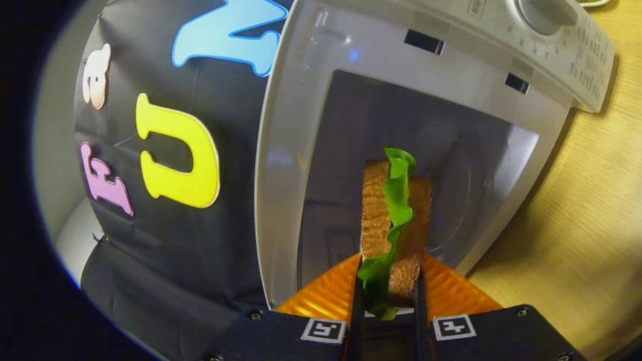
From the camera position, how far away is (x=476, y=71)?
10.0 centimetres

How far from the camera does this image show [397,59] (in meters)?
0.101

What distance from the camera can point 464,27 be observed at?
0.069 meters

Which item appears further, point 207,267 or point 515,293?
point 207,267

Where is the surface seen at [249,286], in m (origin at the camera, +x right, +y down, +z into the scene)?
(-0.252, 0.382, 0.676)

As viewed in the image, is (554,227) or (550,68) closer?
(550,68)

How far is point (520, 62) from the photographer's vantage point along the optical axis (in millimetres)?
78

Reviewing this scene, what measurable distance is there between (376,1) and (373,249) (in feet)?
0.430

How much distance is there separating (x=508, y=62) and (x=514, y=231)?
0.669ft

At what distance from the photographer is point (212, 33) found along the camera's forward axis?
1.314 ft

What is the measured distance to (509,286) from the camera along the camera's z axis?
17.4 centimetres

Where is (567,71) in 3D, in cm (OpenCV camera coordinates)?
(13.5, -7.0, 6.5)

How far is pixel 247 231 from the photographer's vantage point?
0.632 m

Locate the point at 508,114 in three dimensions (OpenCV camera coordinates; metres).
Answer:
(0.124, -0.049, 0.118)

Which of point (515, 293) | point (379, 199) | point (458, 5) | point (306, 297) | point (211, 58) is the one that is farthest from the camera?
point (211, 58)

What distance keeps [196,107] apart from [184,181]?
218 mm

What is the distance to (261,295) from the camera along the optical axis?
2.222 feet

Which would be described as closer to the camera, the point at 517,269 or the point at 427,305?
the point at 427,305

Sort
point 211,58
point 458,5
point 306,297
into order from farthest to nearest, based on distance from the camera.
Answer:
point 211,58 → point 306,297 → point 458,5

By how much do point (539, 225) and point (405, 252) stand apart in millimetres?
172

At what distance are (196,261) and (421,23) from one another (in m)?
0.841

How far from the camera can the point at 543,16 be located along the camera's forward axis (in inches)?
1.82

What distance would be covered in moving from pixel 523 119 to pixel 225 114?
0.528m
